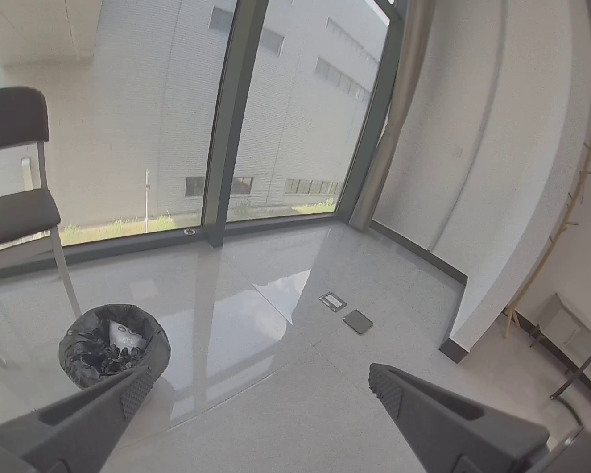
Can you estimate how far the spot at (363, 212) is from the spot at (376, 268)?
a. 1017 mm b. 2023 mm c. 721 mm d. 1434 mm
c. 721 mm
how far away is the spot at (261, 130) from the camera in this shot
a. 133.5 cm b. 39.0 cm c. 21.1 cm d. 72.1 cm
a. 133.5 cm
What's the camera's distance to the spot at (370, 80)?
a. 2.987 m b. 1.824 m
b. 1.824 m
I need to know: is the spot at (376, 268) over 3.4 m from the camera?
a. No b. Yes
a. No
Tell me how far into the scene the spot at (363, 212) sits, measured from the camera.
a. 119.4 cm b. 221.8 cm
b. 221.8 cm
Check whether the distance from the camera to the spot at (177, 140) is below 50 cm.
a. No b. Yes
a. No
